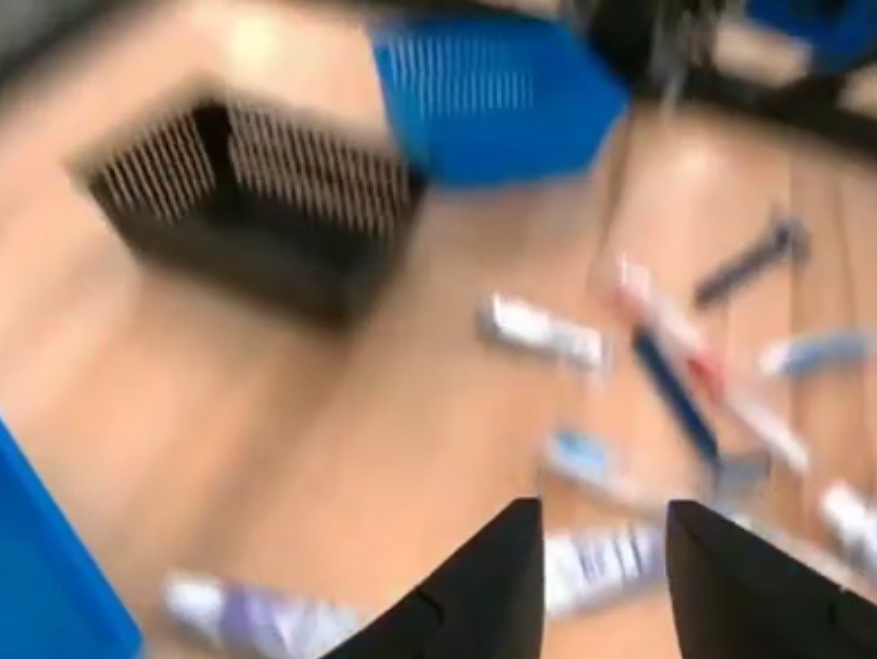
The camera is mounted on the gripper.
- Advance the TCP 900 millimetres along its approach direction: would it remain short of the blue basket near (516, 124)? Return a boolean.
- False
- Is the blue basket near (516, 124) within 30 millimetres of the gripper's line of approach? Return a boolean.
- False
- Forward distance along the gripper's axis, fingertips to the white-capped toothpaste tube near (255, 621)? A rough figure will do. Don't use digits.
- One hundred thirty-three millimetres
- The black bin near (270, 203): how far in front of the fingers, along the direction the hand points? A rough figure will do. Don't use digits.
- Three hundred sixty-one millimetres
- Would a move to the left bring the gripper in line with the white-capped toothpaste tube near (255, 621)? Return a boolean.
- True
